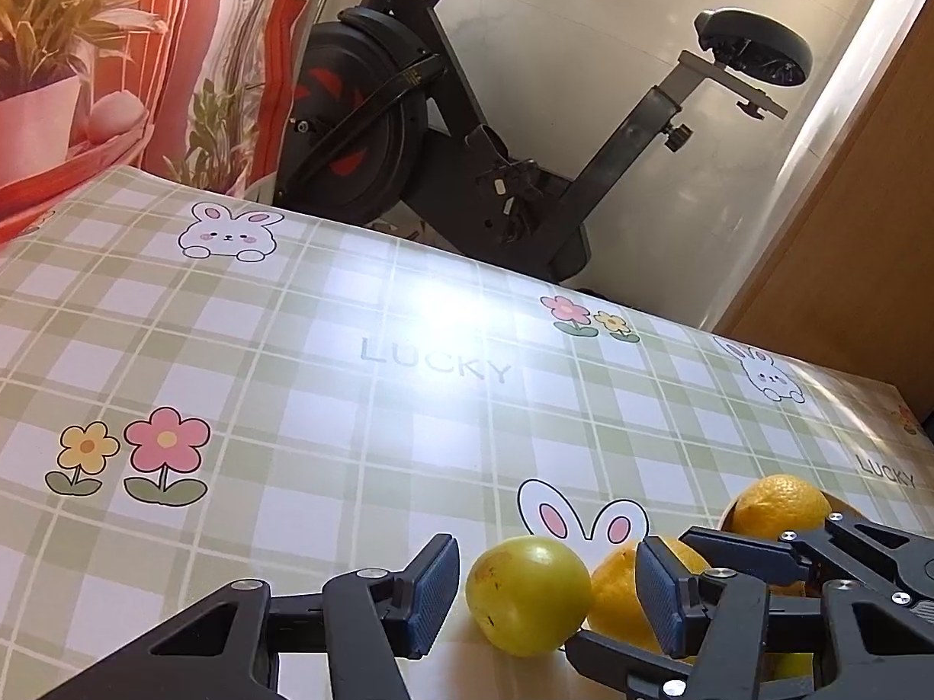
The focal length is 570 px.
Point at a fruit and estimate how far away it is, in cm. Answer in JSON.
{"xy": [527, 588], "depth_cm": 19.3}
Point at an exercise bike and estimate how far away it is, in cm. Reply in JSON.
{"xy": [363, 148], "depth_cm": 102.9}
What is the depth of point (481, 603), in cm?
19.6
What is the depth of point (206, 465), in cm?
21.5
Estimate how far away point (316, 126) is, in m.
1.02
